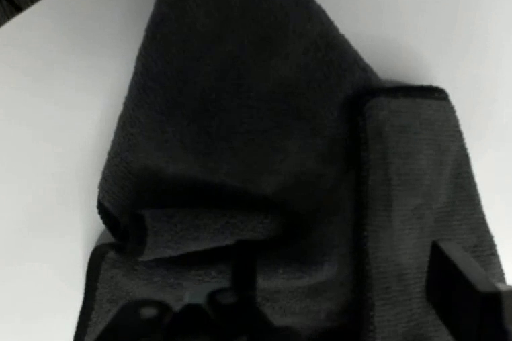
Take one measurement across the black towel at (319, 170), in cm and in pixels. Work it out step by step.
Physical size ~ 15.9 cm
Endpoints: (106, 159), (473, 179)
Size in pixels = sqrt((473 - 106)**2 + (179 - 159)**2) = 368 px
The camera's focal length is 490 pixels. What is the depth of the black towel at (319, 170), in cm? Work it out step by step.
Depth = focal length * physical size / size in pixels = 490 * 15.9 / 368 = 21.2 cm
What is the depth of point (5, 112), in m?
0.220
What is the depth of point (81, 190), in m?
0.233
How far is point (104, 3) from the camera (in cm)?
21.3
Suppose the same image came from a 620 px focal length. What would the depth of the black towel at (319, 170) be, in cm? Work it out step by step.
Depth = focal length * physical size / size in pixels = 620 * 15.9 / 368 = 26.8 cm
